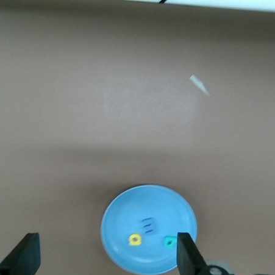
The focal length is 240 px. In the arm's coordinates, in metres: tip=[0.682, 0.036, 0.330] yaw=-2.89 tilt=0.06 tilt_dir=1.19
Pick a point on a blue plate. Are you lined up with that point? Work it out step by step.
Blue plate: pixel (128, 213)
Spot straight below the gripper: (124, 156)
Offset right in the image ≈ 0.005 m
Offset up in the image ≈ -0.123 m
Image right, in the arm's axes = (cos(yaw), sin(yaw)) = (cos(-2.89), sin(-2.89)) = (-0.969, -0.249)
Image up, in the arm's axes = (-sin(yaw), cos(yaw)) = (0.249, -0.969)
Move = offset right × image right + offset up × image up = 0.005 × (-0.969, -0.249) + (-0.123) × (0.249, -0.969) = (-0.035, 0.118) m
New position = tip + move = (0.682, 0.036) + (-0.035, 0.118) = (0.647, 0.154) m
Distance to move = √((-0.035)² + 0.118²) = 0.123 m
Lined up (within 0.02 m)? 0.123 ≥ 0.02, so no
